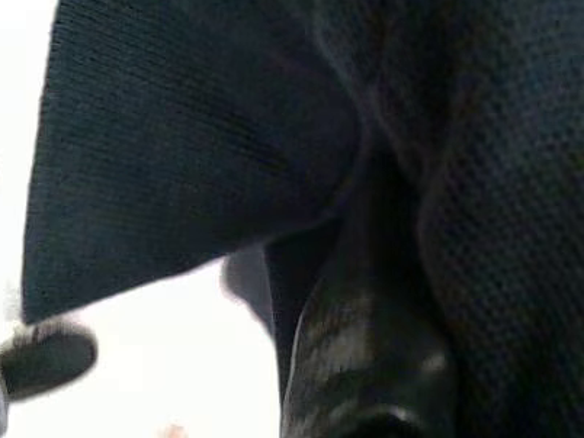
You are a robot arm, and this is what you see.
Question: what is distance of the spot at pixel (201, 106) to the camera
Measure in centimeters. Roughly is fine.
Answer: 9 cm

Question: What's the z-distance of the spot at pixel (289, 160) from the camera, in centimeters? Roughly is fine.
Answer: 9 cm

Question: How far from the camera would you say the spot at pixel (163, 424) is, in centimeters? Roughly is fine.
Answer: 73 cm

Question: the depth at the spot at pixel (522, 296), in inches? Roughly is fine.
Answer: 2 in

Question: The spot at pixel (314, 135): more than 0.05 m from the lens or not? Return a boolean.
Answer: true

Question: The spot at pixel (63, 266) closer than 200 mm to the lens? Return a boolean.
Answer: true

